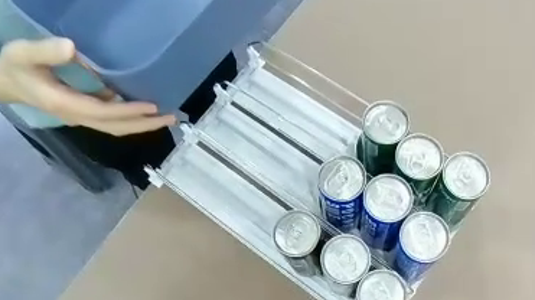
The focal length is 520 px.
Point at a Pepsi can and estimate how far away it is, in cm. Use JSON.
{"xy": [390, 196], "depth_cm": 50.9}
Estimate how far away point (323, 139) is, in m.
0.689
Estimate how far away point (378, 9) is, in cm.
73.1
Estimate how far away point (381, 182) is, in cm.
51.5
